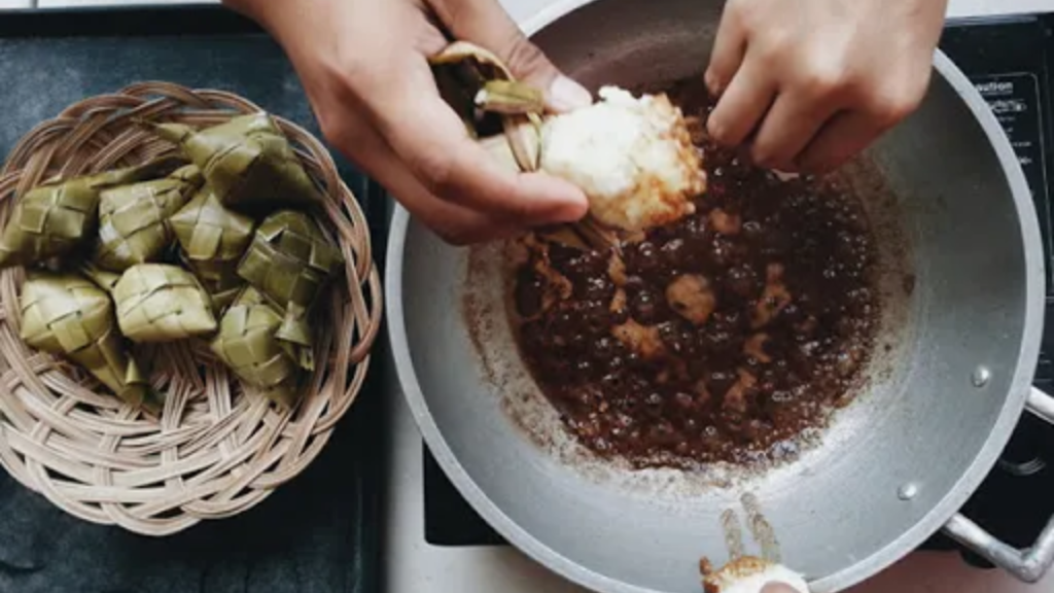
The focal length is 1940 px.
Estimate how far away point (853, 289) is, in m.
0.95
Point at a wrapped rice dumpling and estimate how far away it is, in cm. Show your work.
Position in the image: (245, 160)
Opposite edges: (159, 126), (316, 192)
Size in pixels = sqrt((316 - 159)**2 + (192 - 126)**2) = 170 px
Actual size ~ 7.8 cm
Distance = focal length * actual size / size in pixels = 1940 * 7.8 / 170 = 89.0 cm
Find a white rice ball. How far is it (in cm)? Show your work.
Position in the image: (627, 159)
Opposite edges: (547, 120), (701, 193)
Size in pixels = sqrt((701 - 547)**2 + (193 - 120)**2) = 170 px
Actual size ~ 6.9 cm
Distance = focal length * actual size / size in pixels = 1940 * 6.9 / 170 = 78.7 cm
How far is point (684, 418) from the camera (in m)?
0.95
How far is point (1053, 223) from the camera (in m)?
0.91
